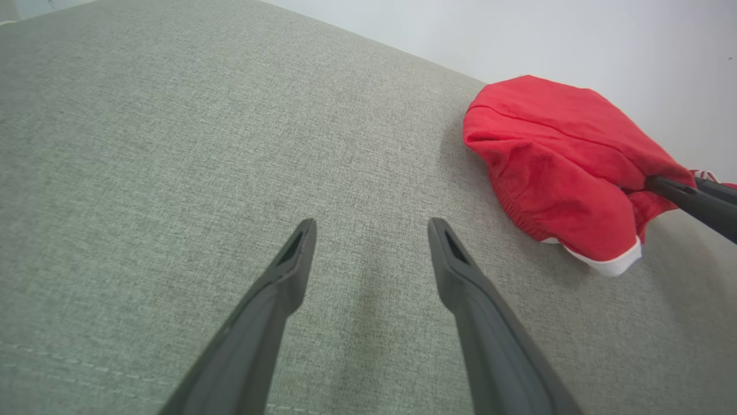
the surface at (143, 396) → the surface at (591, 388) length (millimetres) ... 211
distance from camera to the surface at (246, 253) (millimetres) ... 132
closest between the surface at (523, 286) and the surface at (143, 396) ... surface at (143, 396)
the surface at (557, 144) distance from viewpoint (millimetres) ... 176
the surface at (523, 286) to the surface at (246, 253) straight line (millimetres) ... 157
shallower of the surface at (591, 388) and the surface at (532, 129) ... surface at (591, 388)
